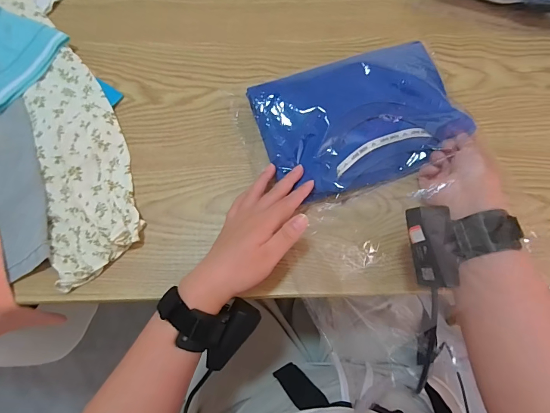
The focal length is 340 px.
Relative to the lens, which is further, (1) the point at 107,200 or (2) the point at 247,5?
(2) the point at 247,5

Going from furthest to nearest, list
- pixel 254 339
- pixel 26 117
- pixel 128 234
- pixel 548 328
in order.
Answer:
pixel 254 339, pixel 26 117, pixel 128 234, pixel 548 328

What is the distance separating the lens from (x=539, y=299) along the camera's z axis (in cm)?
26.3

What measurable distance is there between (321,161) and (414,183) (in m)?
0.118

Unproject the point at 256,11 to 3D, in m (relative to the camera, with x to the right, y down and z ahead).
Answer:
(-0.027, -0.292, 0.502)

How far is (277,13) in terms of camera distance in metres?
0.500

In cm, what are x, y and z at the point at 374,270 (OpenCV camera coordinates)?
(11.0, 7.0, 37.2)

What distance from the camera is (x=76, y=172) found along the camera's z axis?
40.3 cm

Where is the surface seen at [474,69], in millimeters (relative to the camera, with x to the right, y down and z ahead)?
(271, -186, 456)

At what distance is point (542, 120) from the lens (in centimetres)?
43.2

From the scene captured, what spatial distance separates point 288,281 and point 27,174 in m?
0.328

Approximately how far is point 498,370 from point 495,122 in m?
0.308

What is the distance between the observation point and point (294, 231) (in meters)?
0.328

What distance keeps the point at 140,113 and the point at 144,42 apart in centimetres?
13.1

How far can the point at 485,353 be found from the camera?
27.7cm

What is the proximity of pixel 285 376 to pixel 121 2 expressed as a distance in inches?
24.16

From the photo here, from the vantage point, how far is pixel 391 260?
14.75 inches

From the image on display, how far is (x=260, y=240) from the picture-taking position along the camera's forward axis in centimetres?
31.9

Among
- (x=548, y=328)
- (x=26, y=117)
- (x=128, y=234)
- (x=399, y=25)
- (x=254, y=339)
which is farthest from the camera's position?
(x=254, y=339)

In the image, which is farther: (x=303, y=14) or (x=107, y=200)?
(x=303, y=14)

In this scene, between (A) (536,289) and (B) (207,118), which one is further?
(B) (207,118)

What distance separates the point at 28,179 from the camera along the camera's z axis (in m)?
0.392

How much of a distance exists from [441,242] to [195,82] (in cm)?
36.8
